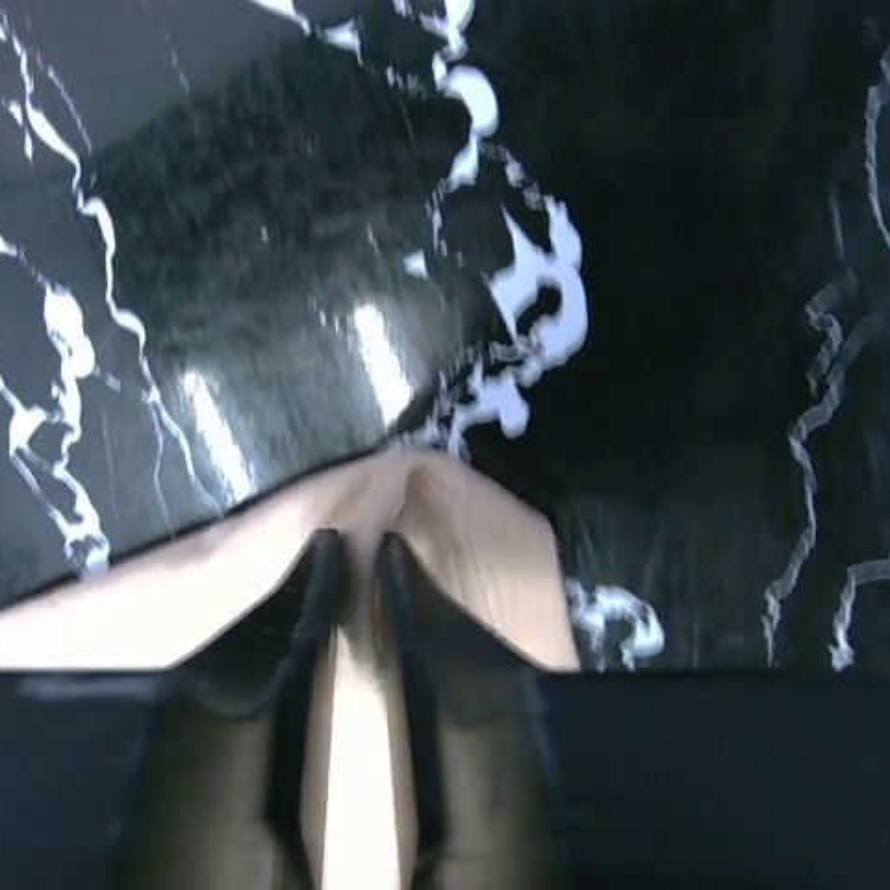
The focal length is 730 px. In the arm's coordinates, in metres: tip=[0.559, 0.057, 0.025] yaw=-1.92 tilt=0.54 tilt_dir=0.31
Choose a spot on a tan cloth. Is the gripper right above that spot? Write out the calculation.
Tan cloth: pixel (141, 616)
Going straight down, the gripper lands at: (356, 547)
Gap right in the image ≈ -0.067 m
Gap up in the image ≈ -0.044 m
Image right, in the arm's axes = (cos(yaw), sin(yaw)) = (cos(-1.92), sin(-1.92)) = (-0.342, -0.940)
Image up, in the arm's axes = (-sin(yaw), cos(yaw)) = (0.940, -0.342)
Move = gap right × image right + gap up × image up = -0.067 × (-0.342, -0.940) + (-0.044) × (0.940, -0.342) = (-0.018, 0.078) m
Target = tip + move = (0.559, 0.057) + (-0.018, 0.078) = (0.541, 0.135) m
Length of the move = √((-0.018)² + 0.078²) = 0.080 m
Lined up (within 0.02 m)? 0.080 ≥ 0.02, so no
